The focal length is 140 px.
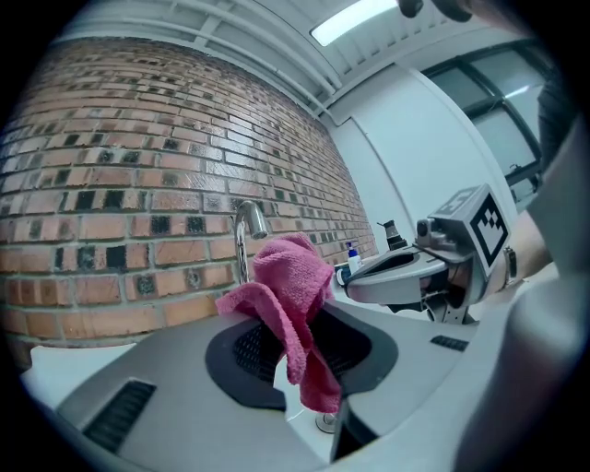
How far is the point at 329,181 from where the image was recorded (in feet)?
3.04

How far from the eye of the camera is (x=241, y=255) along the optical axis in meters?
0.27

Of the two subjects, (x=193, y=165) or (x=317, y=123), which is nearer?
(x=193, y=165)

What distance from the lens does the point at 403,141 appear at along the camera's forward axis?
1024 millimetres

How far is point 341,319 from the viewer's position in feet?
0.24

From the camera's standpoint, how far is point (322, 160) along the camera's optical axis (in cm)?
97.8

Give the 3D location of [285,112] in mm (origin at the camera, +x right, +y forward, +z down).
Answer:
(-89, 851, -932)

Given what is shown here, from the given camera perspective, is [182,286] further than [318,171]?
No

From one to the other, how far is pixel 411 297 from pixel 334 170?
1.18 meters

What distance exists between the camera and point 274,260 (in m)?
0.10

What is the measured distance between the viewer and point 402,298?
10.6 cm

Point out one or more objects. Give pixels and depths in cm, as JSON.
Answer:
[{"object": "crumpled pink terry cloth", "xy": [294, 277], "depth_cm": 9.3}]

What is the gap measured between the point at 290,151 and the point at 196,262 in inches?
27.32

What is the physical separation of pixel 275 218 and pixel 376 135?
1.56 metres

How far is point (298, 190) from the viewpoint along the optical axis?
61.9cm

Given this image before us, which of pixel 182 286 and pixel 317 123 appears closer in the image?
pixel 182 286

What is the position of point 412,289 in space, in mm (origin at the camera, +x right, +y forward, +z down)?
(105, 100, 51)

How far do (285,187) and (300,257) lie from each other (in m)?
0.51
